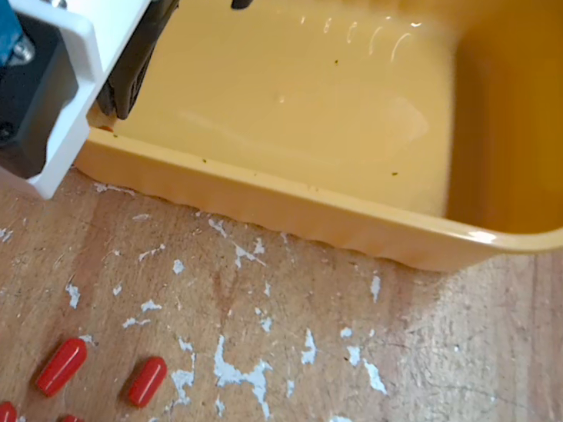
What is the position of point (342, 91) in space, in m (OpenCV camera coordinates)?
(0.029, -0.062, 0.297)

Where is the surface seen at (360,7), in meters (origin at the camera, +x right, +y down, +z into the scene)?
(0.041, -0.110, 0.315)

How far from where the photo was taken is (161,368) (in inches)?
8.47

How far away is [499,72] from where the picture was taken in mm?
304

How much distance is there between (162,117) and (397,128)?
12.3cm

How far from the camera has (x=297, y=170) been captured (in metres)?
0.271

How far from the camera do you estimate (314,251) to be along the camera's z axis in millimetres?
258

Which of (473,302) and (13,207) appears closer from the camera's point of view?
(13,207)

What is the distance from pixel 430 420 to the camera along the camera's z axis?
0.242 meters

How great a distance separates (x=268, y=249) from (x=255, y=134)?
0.192ft

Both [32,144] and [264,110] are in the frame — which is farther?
[264,110]

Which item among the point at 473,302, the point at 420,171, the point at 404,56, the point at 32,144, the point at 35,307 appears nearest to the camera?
the point at 32,144

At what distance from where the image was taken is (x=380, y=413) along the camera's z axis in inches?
9.34

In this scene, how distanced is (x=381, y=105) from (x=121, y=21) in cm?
19.4

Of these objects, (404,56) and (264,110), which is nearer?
(264,110)

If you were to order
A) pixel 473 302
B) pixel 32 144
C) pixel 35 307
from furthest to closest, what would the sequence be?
1. pixel 473 302
2. pixel 35 307
3. pixel 32 144

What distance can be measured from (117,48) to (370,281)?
0.170 m

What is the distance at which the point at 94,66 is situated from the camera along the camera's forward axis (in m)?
0.119

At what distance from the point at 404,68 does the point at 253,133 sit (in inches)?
3.79

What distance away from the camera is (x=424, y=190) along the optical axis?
0.284m

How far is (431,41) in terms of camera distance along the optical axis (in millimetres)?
320

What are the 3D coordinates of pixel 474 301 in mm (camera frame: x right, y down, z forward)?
(82, 37, 267)

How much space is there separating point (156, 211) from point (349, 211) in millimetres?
93
